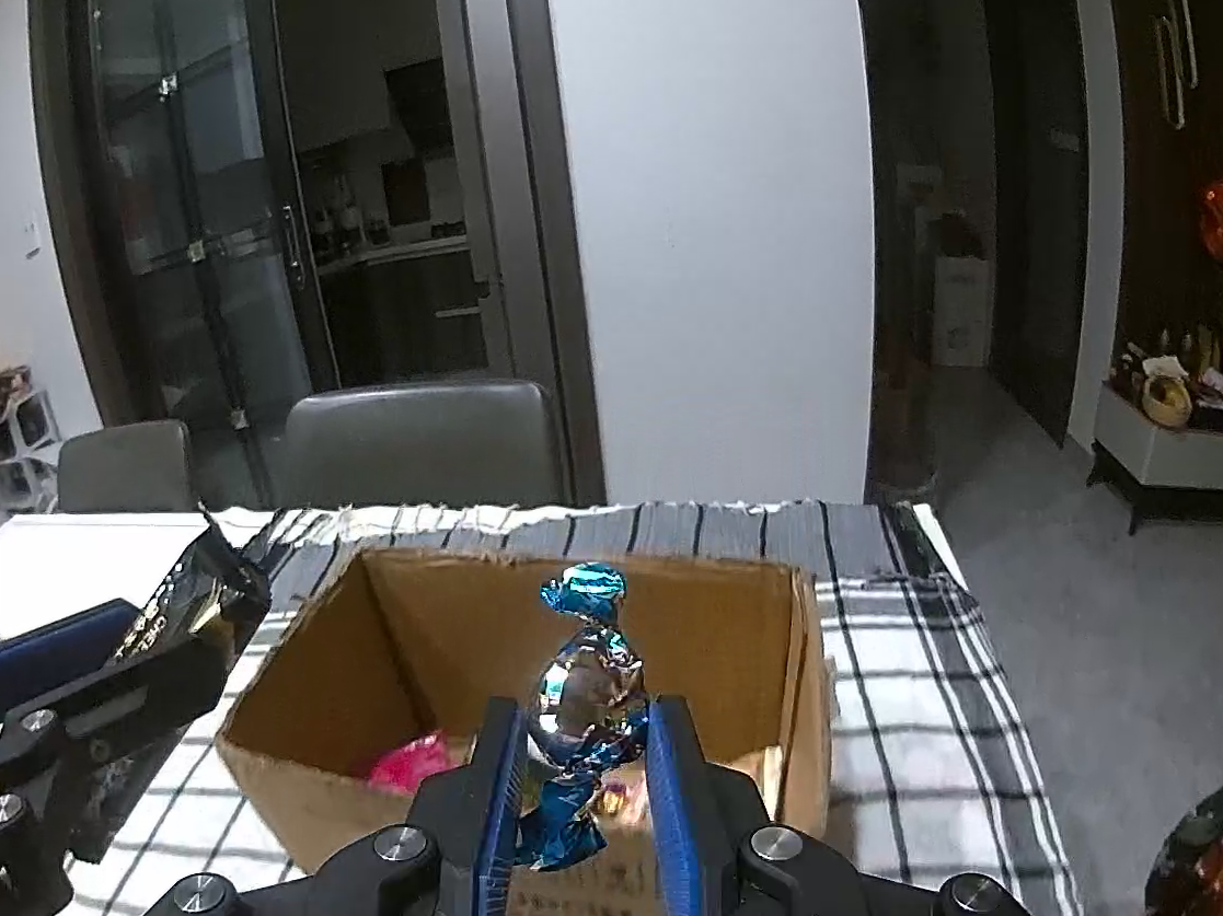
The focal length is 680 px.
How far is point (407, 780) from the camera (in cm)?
32.9
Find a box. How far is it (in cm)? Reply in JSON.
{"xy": [407, 641], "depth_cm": 37.7}
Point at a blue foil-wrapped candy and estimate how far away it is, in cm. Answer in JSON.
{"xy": [589, 726], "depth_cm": 11.6}
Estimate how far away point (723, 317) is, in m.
1.293
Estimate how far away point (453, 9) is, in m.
1.227
